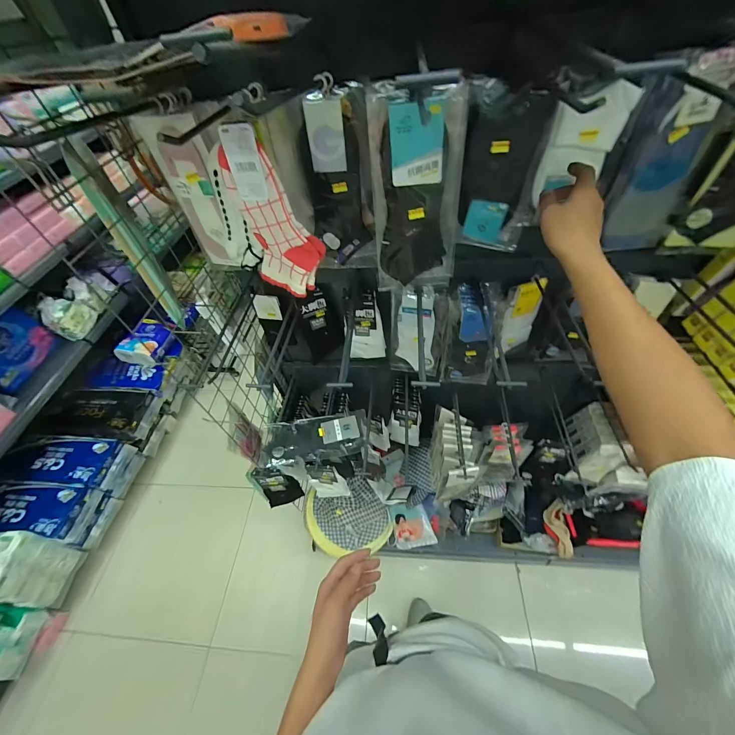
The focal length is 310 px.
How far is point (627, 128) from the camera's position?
0.424 meters

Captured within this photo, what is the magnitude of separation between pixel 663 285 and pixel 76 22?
3.291ft

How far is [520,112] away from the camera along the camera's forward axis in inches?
15.75

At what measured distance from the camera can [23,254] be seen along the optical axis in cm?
141.3

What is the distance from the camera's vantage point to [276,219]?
426mm

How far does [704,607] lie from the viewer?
0.194 metres

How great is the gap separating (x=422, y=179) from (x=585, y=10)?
0.269 m

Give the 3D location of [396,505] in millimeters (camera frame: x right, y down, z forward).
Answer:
(120, 574, 1309)

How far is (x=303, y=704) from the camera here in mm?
364

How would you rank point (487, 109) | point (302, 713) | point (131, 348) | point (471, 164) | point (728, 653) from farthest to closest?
point (131, 348) > point (471, 164) > point (487, 109) > point (302, 713) > point (728, 653)

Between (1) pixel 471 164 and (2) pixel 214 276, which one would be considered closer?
(1) pixel 471 164

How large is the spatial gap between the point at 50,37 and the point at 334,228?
387 millimetres

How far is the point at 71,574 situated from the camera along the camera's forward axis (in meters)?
1.349

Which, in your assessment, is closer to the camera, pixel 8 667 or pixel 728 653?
pixel 728 653

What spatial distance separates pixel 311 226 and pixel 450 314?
0.322 metres

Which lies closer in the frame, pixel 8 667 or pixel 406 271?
pixel 406 271

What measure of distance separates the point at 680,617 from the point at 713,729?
5.7cm

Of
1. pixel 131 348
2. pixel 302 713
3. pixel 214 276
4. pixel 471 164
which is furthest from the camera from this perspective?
pixel 131 348

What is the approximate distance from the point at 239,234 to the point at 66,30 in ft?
0.926

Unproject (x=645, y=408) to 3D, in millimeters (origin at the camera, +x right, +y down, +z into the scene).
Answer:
(258, 38, 293)

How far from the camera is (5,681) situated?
3.785ft

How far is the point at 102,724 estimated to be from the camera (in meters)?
1.304

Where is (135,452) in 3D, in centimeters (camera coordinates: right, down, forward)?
(-122.9, 45.2, 166.6)
